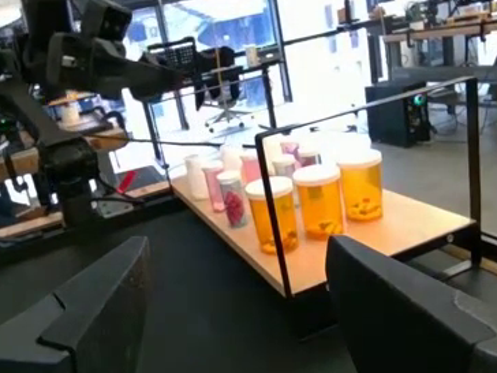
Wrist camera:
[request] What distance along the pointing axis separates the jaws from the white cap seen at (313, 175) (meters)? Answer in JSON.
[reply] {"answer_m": 0.311}
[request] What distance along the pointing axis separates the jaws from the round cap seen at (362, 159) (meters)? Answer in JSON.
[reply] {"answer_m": 0.327}
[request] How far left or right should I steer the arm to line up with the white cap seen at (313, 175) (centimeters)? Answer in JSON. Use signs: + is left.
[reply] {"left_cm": -9.2}
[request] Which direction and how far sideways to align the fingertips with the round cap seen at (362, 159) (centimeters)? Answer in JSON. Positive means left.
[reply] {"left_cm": -14.4}
